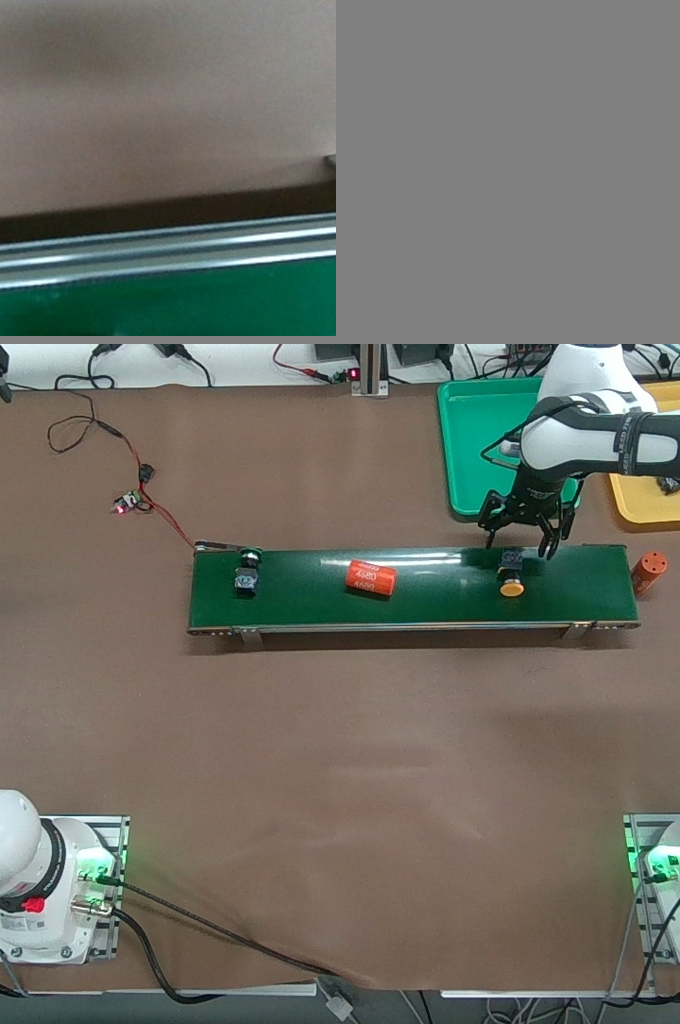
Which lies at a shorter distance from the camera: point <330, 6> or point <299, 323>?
point <299, 323>

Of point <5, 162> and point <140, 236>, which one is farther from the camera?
point <5, 162>

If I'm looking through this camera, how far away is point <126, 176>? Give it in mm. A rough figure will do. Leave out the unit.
226

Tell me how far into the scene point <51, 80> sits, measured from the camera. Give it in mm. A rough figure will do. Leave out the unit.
211

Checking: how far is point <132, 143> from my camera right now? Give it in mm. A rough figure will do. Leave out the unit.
222

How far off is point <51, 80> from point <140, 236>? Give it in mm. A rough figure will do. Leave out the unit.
70

